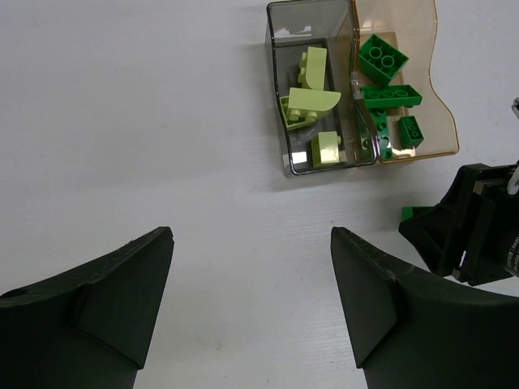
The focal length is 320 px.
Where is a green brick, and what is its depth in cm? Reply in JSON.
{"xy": [383, 61], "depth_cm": 33.5}
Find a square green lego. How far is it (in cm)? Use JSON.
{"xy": [325, 142], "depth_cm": 31.4}
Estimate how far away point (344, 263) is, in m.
0.124
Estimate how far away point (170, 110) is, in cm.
33.8
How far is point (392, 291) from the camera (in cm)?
7.9
